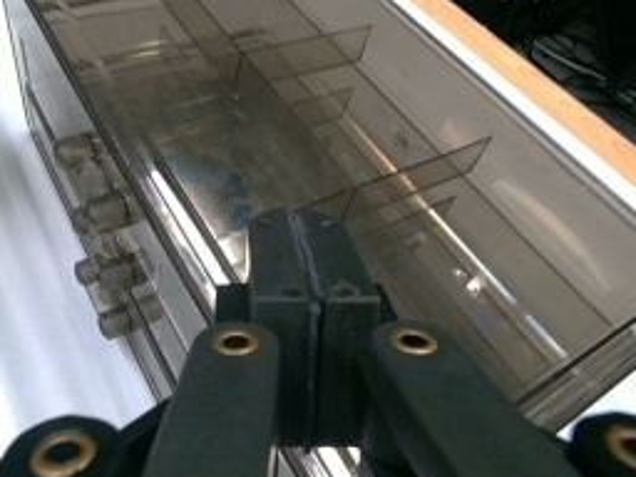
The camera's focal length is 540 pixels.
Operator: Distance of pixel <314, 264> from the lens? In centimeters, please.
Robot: Somewhere near 8.7 cm.
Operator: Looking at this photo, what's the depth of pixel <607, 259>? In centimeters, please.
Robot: Roughly 18.4 cm.
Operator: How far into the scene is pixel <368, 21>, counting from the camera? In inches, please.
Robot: Around 9.0 in.
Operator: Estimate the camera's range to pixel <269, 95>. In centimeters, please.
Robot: Pixel <269, 95> sits about 20.6 cm away.
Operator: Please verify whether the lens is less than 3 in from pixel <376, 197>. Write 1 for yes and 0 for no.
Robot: 0
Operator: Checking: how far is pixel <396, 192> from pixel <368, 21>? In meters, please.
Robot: Looks like 0.087 m.
